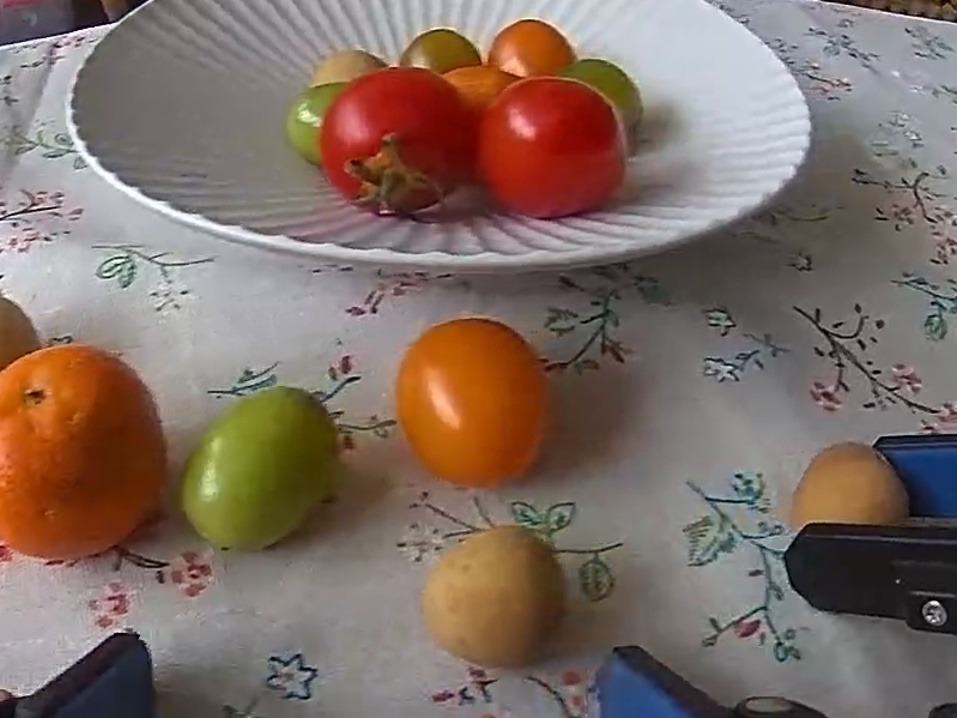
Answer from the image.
Find the true width of the green tomato at [261, 465]. Roughly is fine.
Answer: 34 mm.
Find the true width of the orange tomato at [471, 399]. Roughly is fine.
Answer: 32 mm.
In this picture, how far from the camera is the orange tomato at [471, 399]? Roughly is fine.
Answer: 173 mm.
If I drew a straight line from the white ribbed plate at [187, 109] to the tangerine at [64, 451], how long would it be? Roughly is fine.
Answer: 135 mm.
Can you tell me whether the white ribbed plate or the green tomato at [261, 465] is closer to the camera?
Answer: The green tomato.
